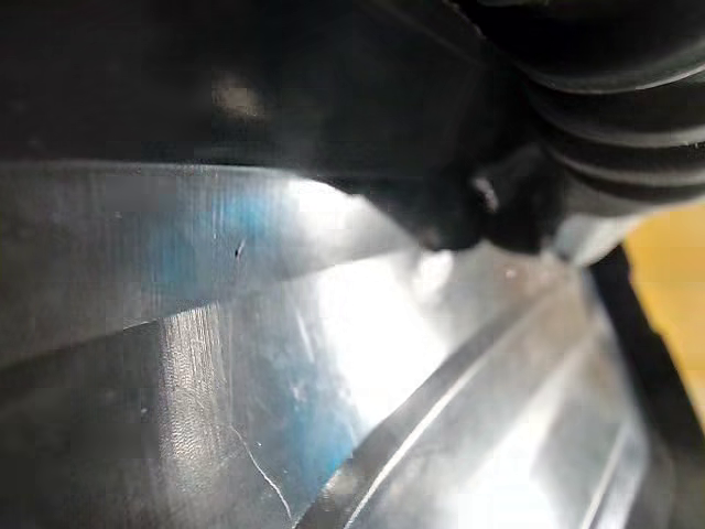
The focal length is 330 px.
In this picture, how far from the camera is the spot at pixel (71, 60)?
4 cm.
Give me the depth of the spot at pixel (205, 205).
6 cm.
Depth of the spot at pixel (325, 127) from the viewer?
7 cm.
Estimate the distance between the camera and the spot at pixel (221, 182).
6 cm.
